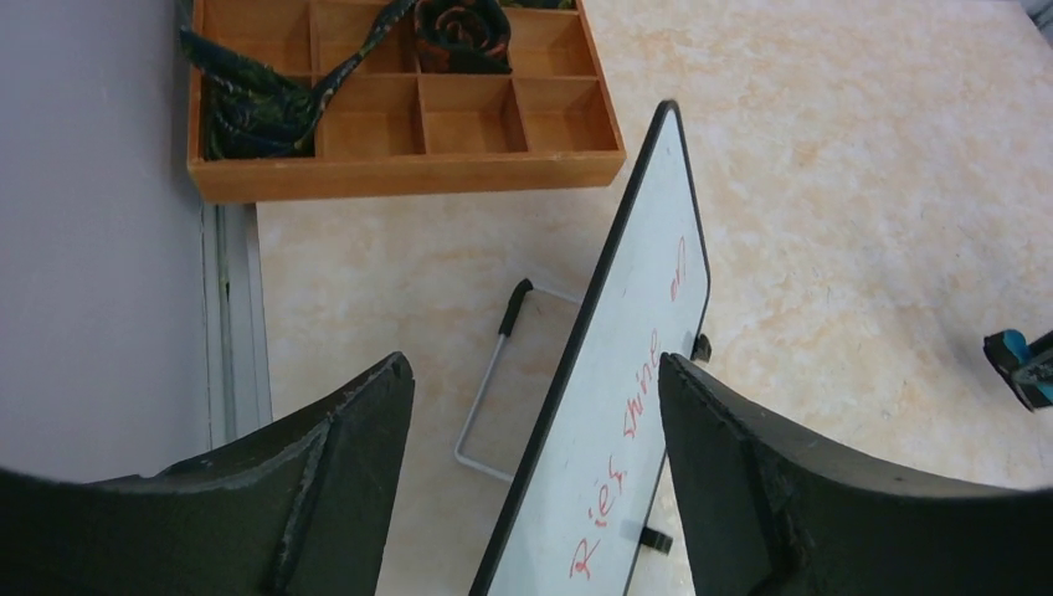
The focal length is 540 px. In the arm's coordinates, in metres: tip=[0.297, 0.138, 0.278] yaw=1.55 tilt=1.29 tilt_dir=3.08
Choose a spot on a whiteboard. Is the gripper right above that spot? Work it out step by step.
Whiteboard: at (564, 540)
Where the gripper would land: (482, 472)
Error right in the image: about 0.031 m
Error up in the image: about -0.044 m
Image right, in the arm's axes = (cos(yaw), sin(yaw)) = (cos(1.55), sin(1.55)) = (0.021, 1.000)
Image up, in the arm's axes = (-sin(yaw), cos(yaw)) = (-1.000, 0.021)
Move = error right * image right + error up * image up = 0.031 * (0.021, 1.000) + (-0.044) * (-1.000, 0.021) = (0.045, 0.030) m
Goal = tip + move = (0.297, 0.138) + (0.045, 0.030) = (0.342, 0.168) m
Length of the move = sqrt(0.045^2 + 0.030^2) = 0.054 m
Lined up (within 0.02 m)? 0.054 >= 0.02, so no
